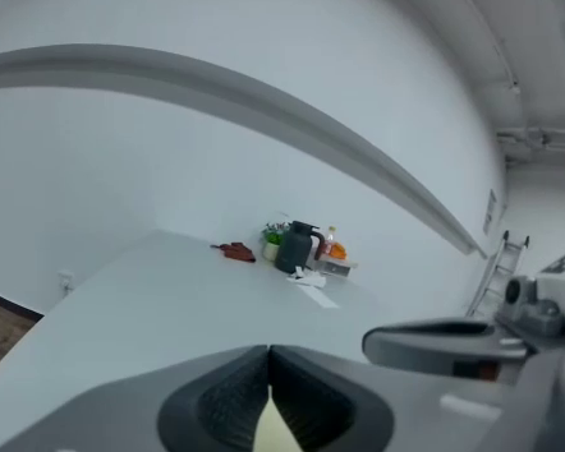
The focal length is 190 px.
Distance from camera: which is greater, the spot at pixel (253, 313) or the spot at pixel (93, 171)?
I think the spot at pixel (93, 171).
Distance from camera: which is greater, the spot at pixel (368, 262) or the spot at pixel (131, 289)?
I think the spot at pixel (368, 262).
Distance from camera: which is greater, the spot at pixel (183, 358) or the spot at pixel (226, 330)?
I think the spot at pixel (226, 330).
